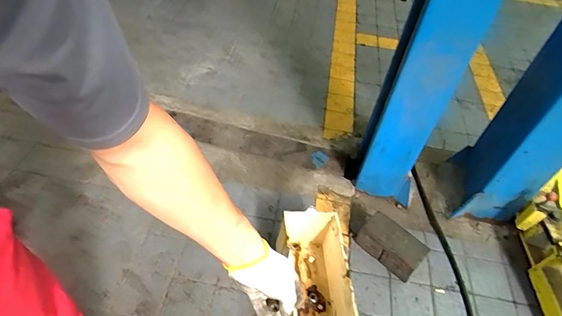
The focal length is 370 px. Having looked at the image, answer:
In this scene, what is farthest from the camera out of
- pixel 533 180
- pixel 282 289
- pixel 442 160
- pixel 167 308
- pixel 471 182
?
pixel 442 160

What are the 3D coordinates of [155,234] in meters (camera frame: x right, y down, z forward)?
(-0.460, 0.282, 1.357)

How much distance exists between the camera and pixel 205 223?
450mm

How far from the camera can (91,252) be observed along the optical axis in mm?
1299

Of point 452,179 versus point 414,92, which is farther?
point 452,179

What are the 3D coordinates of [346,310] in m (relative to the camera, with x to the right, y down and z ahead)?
(0.192, 0.450, 1.086)

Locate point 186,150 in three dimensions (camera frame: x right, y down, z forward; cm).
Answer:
(-10.2, -0.9, 39.9)

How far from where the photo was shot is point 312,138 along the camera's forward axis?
180.6cm

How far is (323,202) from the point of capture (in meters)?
1.552

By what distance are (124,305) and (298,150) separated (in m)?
0.960

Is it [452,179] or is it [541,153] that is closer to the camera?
[541,153]

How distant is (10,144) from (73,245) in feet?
1.992

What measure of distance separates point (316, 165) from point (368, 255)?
48.1cm

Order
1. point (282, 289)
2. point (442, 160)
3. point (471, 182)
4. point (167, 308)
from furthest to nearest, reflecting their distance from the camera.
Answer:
point (442, 160) → point (471, 182) → point (167, 308) → point (282, 289)

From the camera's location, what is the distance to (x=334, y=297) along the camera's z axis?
3.978ft

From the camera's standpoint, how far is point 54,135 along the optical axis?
1.590 m

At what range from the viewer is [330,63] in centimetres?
230.6

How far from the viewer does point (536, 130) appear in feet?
3.832

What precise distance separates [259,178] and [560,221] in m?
1.135

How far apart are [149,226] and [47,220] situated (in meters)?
0.374

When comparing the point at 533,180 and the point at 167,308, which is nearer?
the point at 167,308

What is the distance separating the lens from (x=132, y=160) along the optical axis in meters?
0.364

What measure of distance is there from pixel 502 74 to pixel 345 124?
1243mm
